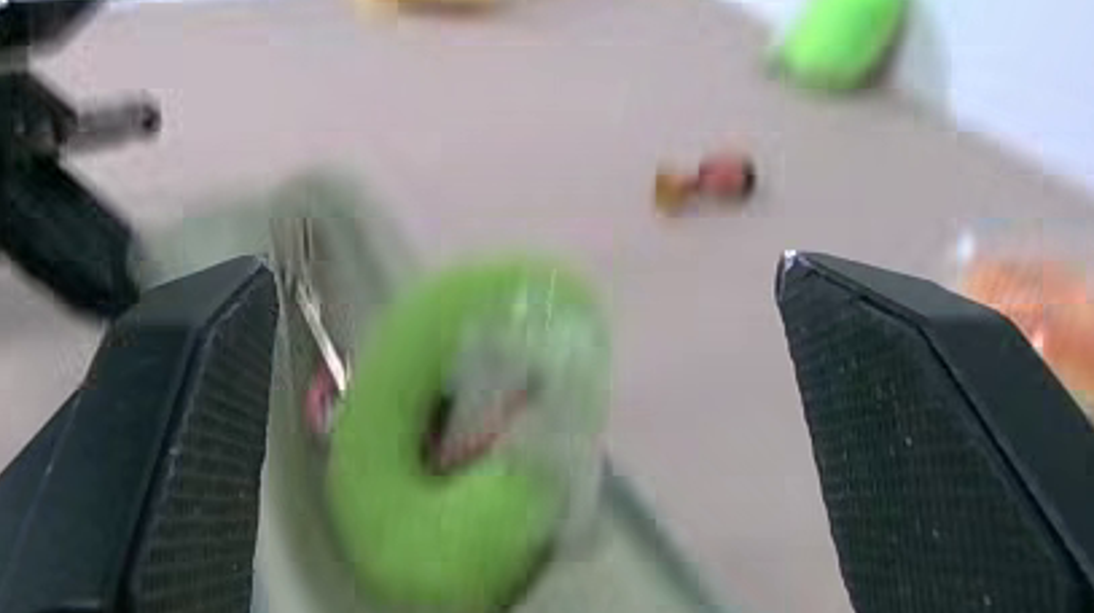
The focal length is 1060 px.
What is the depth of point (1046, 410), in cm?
7.0
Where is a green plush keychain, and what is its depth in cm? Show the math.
Pixel: (837, 47)
Opposite edges: (811, 1), (889, 53)
Apparent size = √((889 − 811)² + (53 − 1)²) = 94 px
Actual size ≈ 6.5 cm
Distance = focal length × actual size / apparent size = 1060 × 6.5 / 94 = 73.3 cm
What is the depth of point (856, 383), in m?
0.087
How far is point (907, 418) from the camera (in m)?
0.077
